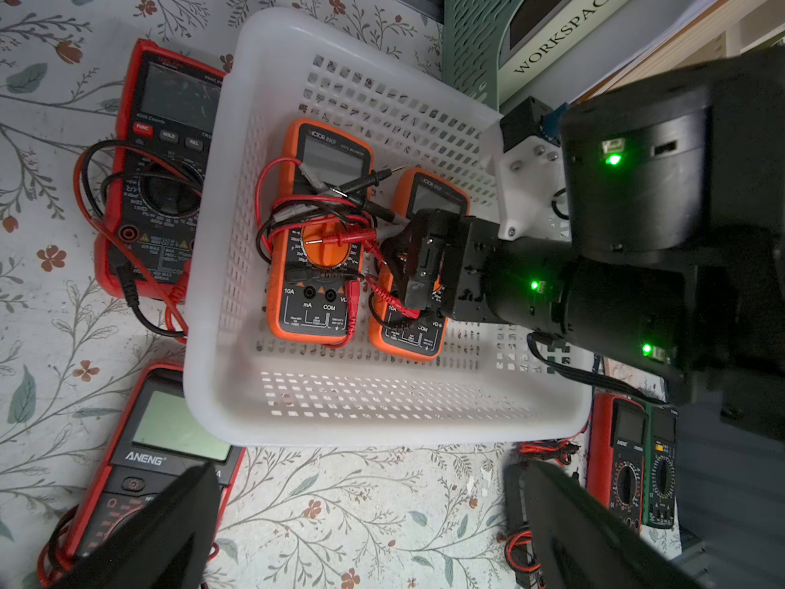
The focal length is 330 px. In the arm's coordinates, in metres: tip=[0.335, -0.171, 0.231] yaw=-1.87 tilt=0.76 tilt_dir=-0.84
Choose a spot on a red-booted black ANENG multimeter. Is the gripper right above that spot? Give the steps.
Red-booted black ANENG multimeter: pixel (160, 442)
Going straight down, the gripper lands at: (282, 414)
Gap right in the picture ≈ -0.067 m
Gap up in the picture ≈ -0.023 m
Picture right, in the arm's axes = (cos(yaw), sin(yaw)) = (cos(-1.87), sin(-1.87)) = (-0.295, -0.956)
Picture up, in the arm's axes = (-sin(yaw), cos(yaw)) = (0.956, -0.295)
Move = gap right × picture right + gap up × picture up = -0.067 × (-0.295, -0.956) + (-0.023) × (0.956, -0.295) = (-0.002, 0.071) m
Target = tip + move = (0.335, -0.171) + (-0.002, 0.071) = (0.333, -0.100) m
Distance to move = √((-0.002)² + 0.071²) = 0.071 m
Lined up (within 0.02 m)? 0.071 ≥ 0.02, so no
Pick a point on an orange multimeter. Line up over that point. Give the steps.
Orange multimeter: pixel (412, 342)
Going straight down, the gripper lands at: (282, 414)
Gap right in the picture ≈ 0.130 m
Gap up in the picture ≈ 0.042 m
Picture right, in the arm's axes = (cos(yaw), sin(yaw)) = (cos(-1.87), sin(-1.87)) = (-0.295, -0.956)
Picture up, in the arm's axes = (-sin(yaw), cos(yaw)) = (0.956, -0.295)
Move = gap right × picture right + gap up × picture up = 0.130 × (-0.295, -0.956) + 0.042 × (0.956, -0.295) = (0.002, -0.137) m
Target = tip + move = (0.335, -0.171) + (0.002, -0.137) = (0.337, -0.308) m
Distance to move = √(0.002² + (-0.137)²) = 0.137 m
Lined up already (within 0.02 m)? 0.137 ≥ 0.02, so no
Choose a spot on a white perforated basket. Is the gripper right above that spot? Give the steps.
White perforated basket: pixel (268, 389)
Going straight down, the gripper lands at: (282, 414)
Gap right in the picture ≈ -0.001 m
Gap up in the picture ≈ 0.010 m
Picture right, in the arm's axes = (cos(yaw), sin(yaw)) = (cos(-1.87), sin(-1.87)) = (-0.295, -0.956)
Picture up, in the arm's axes = (-sin(yaw), cos(yaw)) = (0.956, -0.295)
Move = gap right × picture right + gap up × picture up = -0.001 × (-0.295, -0.956) + 0.010 × (0.956, -0.295) = (0.010, -0.002) m
Target = tip + move = (0.335, -0.171) + (0.010, -0.002) = (0.345, -0.173) m
Distance to move = √(0.010² + (-0.002)²) = 0.010 m
Lined up (within 0.02 m)? 0.010 < 0.02, so yes
